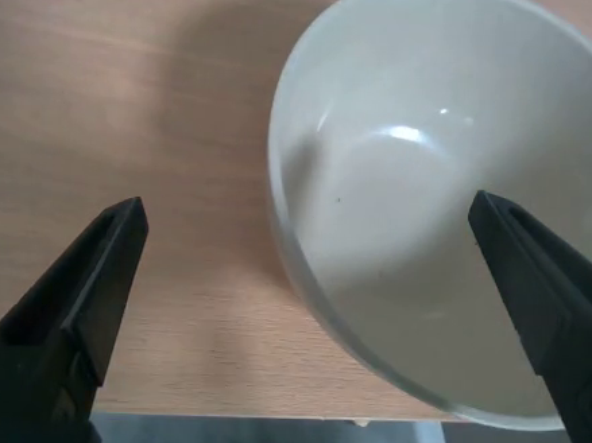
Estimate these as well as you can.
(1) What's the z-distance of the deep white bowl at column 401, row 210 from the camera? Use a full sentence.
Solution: The distance between the lens and the deep white bowl at column 401, row 210 is 171 millimetres.
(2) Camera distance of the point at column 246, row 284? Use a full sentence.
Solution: The depth of the point at column 246, row 284 is 146 millimetres.
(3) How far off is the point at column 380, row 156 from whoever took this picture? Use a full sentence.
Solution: In this image, the depth of the point at column 380, row 156 is roughly 175 millimetres.
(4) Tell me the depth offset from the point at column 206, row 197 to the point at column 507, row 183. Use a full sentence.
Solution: The point at column 507, row 183 is more remote from the camera than the point at column 206, row 197 by 33 millimetres.
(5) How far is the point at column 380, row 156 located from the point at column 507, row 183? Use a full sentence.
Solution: The distance separating the point at column 380, row 156 and the point at column 507, row 183 is roughly 56 millimetres.
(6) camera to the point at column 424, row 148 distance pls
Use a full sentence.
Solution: The point at column 424, row 148 has a depth from the camera of 181 millimetres.
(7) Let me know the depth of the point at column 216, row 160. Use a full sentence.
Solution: From the lens, the point at column 216, row 160 is about 158 millimetres away.
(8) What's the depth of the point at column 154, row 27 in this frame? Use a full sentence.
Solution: The distance from the camera to the point at column 154, row 27 is 169 millimetres.
